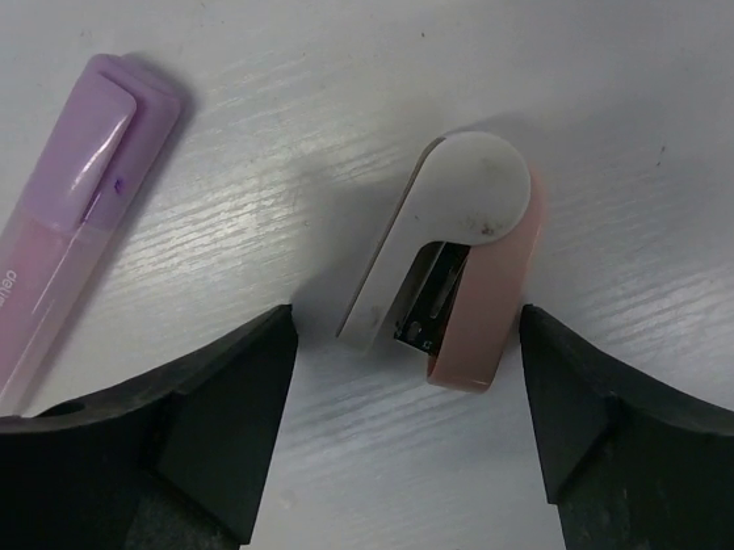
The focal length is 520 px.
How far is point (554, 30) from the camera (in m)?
0.133
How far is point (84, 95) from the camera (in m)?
0.125
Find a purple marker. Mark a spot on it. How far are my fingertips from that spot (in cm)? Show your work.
Where the fingertips would meet: pixel (406, 319), depth ≈ 14.9 cm
Purple marker: pixel (121, 112), depth ≈ 12.5 cm
Ahead = object depth − fingertip depth = 12.5 − 14.9 = -2.4 cm
Right of the fingertips ≈ -6.9 cm
Down from the fingertips ≈ -5.4 cm
Straight-line distance = √(ahead² + right² + down²) = √((-2.4)² + (-6.9)² + (-5.4)²) = 9.1 cm
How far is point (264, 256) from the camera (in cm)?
14.6
